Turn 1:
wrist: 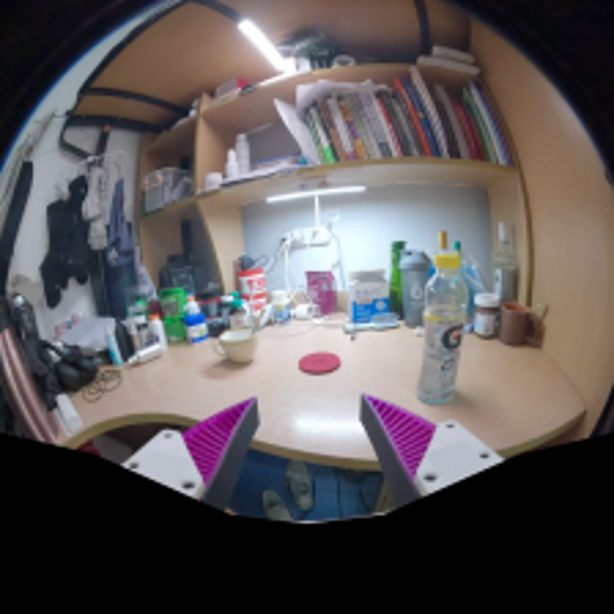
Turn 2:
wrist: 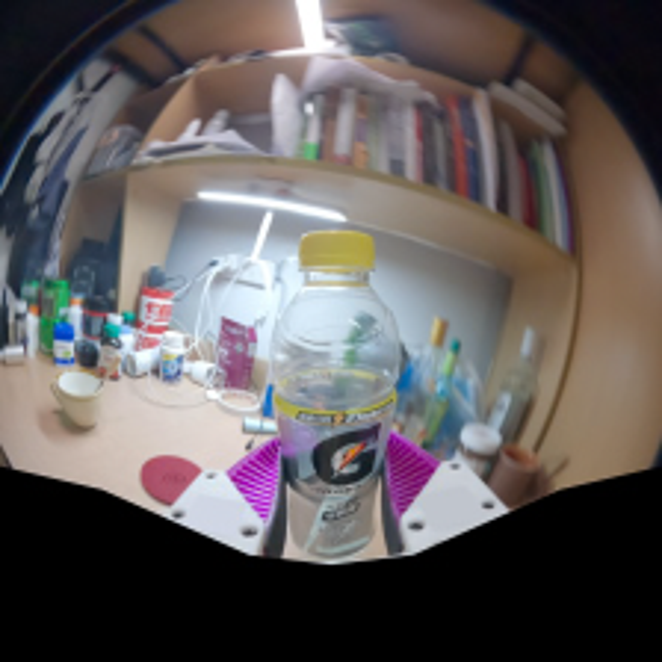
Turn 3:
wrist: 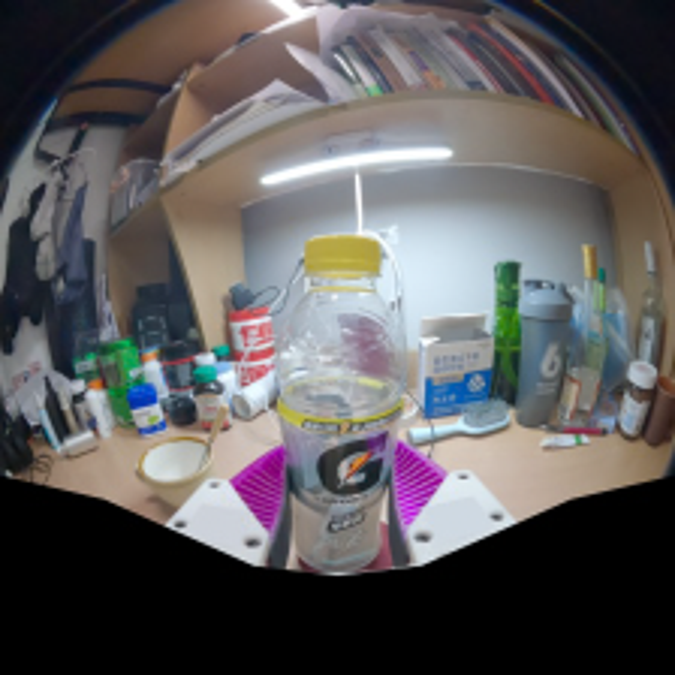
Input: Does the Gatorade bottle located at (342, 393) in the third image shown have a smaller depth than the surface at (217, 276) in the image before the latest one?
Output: yep
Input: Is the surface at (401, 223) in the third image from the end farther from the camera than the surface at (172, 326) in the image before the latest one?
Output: yep
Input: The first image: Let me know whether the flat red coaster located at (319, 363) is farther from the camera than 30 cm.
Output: yep
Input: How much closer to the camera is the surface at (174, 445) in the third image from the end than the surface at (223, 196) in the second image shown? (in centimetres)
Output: 36.5 cm
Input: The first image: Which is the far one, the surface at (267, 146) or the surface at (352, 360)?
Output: the surface at (267, 146)
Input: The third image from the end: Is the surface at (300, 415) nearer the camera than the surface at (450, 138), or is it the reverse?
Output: the surface at (300, 415)
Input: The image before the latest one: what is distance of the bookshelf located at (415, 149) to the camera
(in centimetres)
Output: 37.0 cm
